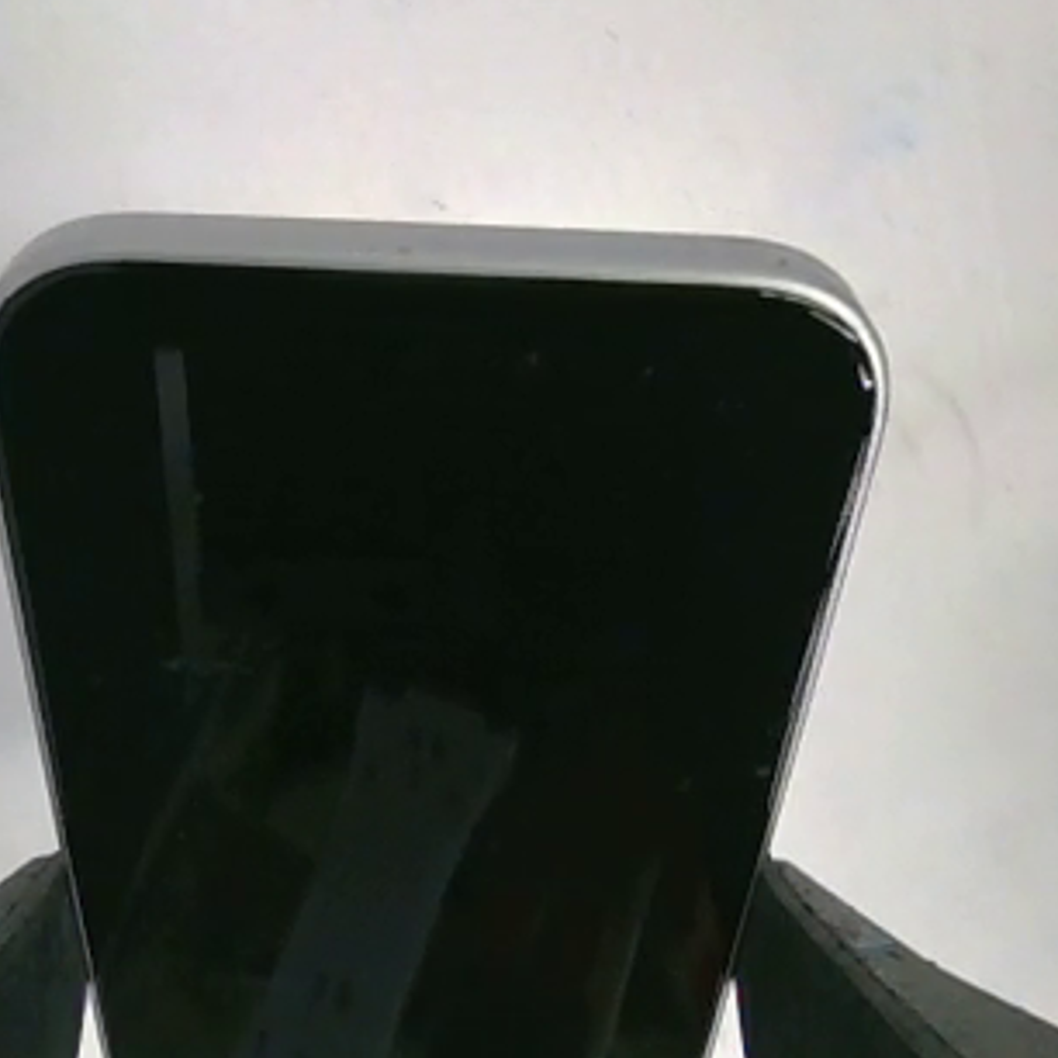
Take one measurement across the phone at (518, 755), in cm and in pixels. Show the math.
Real span ≈ 6.8 cm
Opposite edges: (42, 737), (781, 765)
Span in the image = √((781 − 42)² + (765 − 737)²) = 740 px
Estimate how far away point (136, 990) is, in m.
0.146
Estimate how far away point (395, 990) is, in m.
0.145
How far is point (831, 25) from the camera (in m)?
0.303
